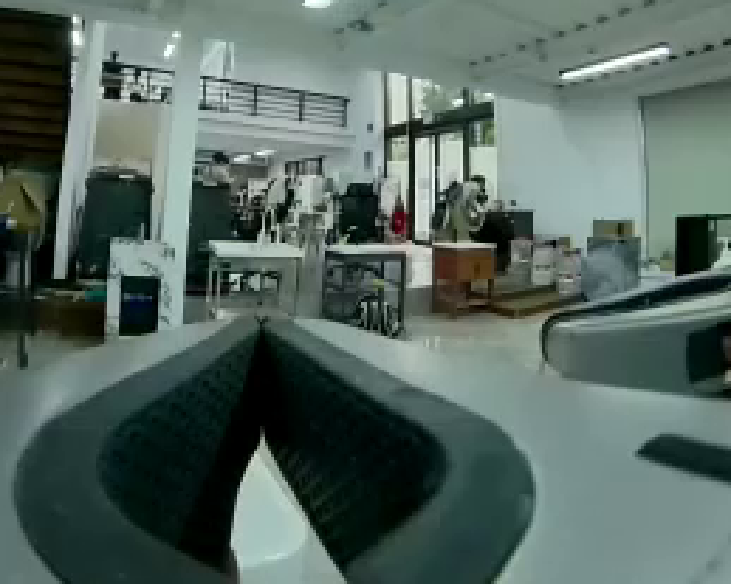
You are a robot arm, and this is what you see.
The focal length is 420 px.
What distance is there between the surface at (571, 74) and the surface at (272, 86) (metres)? Format: JSON
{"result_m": 3.72}
Does the surface at (376, 134) appear closer to the camera than the surface at (97, 269) in this picture? Format: JSON
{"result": false}
Could you tell me how far apart the surface at (639, 97) and the surface at (438, 145) really are (metres)? Format: JSON
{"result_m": 2.78}
Is the surface at (272, 86) nearer the camera than the surface at (548, 43), or is it the reverse? Format: JSON
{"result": "surface at (548, 43)"}
Next: the surface at (571, 74) or the surface at (438, 145), which is closer to the camera? Format: JSON
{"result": "surface at (571, 74)"}
Could you estimate how far the surface at (639, 97) is from the camera (metres)? Format: JSON
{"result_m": 5.05}
